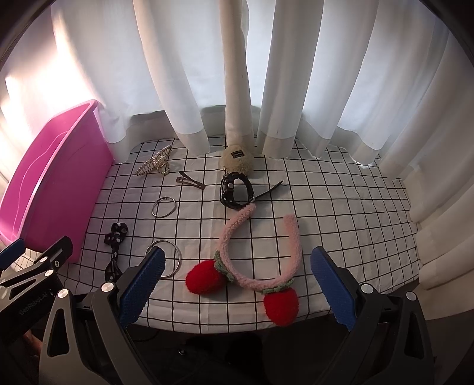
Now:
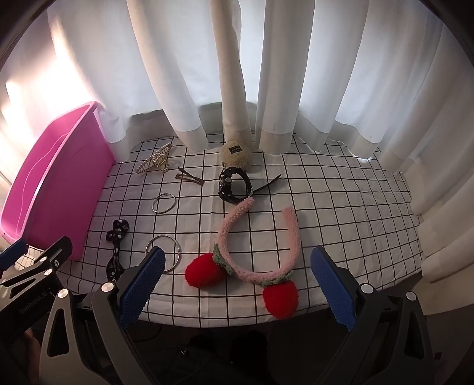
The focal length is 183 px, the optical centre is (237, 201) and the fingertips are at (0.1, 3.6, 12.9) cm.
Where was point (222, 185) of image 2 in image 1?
[224, 190]
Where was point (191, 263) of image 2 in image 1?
[191, 269]
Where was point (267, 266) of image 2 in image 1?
[268, 273]
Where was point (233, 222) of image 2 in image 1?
[235, 229]
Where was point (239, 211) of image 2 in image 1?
[241, 218]
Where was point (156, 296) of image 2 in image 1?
[155, 302]
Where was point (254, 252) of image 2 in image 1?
[255, 259]
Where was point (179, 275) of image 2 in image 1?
[180, 281]
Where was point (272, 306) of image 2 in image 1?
[272, 313]
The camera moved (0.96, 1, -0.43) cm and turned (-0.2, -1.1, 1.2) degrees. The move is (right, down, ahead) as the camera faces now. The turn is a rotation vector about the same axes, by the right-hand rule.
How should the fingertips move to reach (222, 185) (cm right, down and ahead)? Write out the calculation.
In image 1: (224, 190)
Lens distortion: small
With the camera's turn undone = (224, 190) rotated by (0.2, 1.1, -1.2) degrees = (227, 190)
Parallax in x = 227 − 222 = 5 px, too small to triangulate
Depth ≈ 32.7 cm
Right of the camera = (x − centre x) × depth / focal length = (222 − 237) × 32.7 / 183 = -2.7 cm
Down from the camera = (y − centre y) × depth / focal length = (185 − 201) × 32.7 / 183 = -2.9 cm
Offset = (right, down, depth) − fingertips = (-2.7, -2.9, 32.7) − (0.1, 3.6, 12.9) = (-2.8, -6.5, 19.8) cm
Is that point where the fingertips would close? no
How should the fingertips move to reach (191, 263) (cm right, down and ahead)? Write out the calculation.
In image 1: (191, 269)
Lens distortion: small
With the camera's turn undone = (191, 269) rotated by (0.2, 1.1, -1.2) degrees = (196, 269)
Parallax in y = 269 − 263 = 6 px, too small to triangulate
Depth ≈ 27.9 cm
Right of the camera ≈ -7.6 cm
Down from the camera ≈ 10.1 cm
Offset = (right, down, depth) − fingertips = (-7.6, 10.1, 27.9) − (0.1, 3.6, 12.9) = (-7.7, 6.5, 15.0) cm
Is that point where the fingertips would close? no
